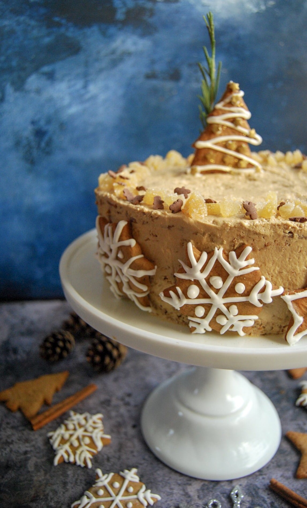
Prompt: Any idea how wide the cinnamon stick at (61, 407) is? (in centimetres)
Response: 1.0 cm

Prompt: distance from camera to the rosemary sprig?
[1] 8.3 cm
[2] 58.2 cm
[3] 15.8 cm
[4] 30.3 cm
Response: 2

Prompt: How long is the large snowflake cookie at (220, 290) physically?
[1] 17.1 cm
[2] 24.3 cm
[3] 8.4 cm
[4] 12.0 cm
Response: 3

